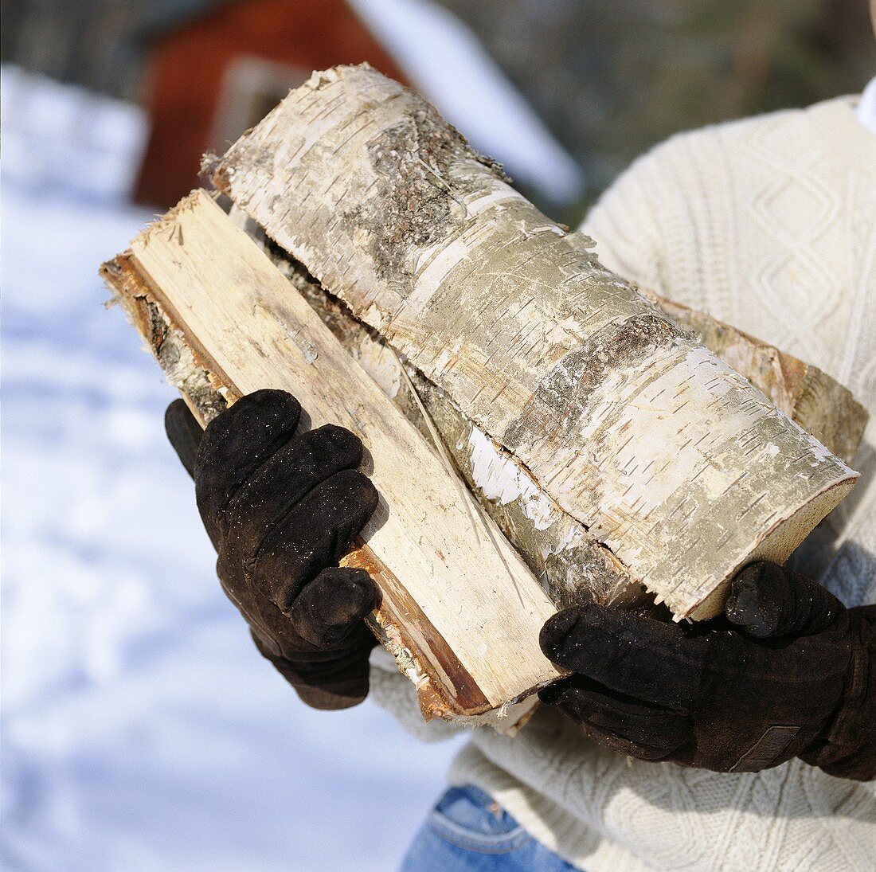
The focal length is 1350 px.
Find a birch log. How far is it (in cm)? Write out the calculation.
Pixel: (533, 338)
Edges: (271, 115), (788, 553)
Size in pixels = sqrt((788 - 271)^2 + (553 - 115)^2) = 678 px
Physical size ≈ 30.4 cm
Distance = focal length * physical size / size in pixels = 1350 * 30.4 / 678 = 60.5 cm
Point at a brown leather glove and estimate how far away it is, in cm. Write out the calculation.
Pixel: (288, 537)
Edges: (238, 400), (346, 705)
Size in pixels = sqrt((346 - 238)^2 + (705 - 400)^2) = 324 px
Physical size ≈ 14.3 cm
Distance = focal length * physical size / size in pixels = 1350 * 14.3 / 324 = 59.6 cm
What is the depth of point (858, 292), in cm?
73.0
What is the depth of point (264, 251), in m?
0.673
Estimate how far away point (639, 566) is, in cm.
57.6
